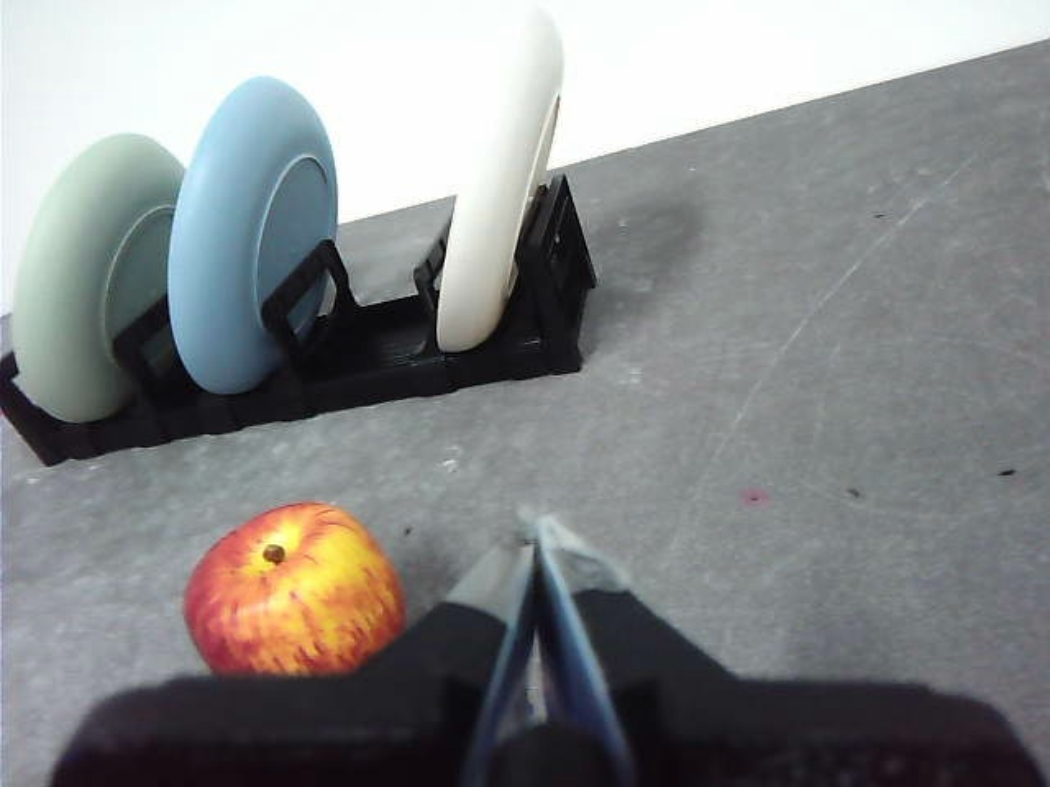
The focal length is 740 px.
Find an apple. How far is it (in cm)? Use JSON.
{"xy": [292, 591], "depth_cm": 24.1}
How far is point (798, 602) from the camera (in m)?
0.25
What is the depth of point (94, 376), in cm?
46.2
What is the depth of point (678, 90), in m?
0.71
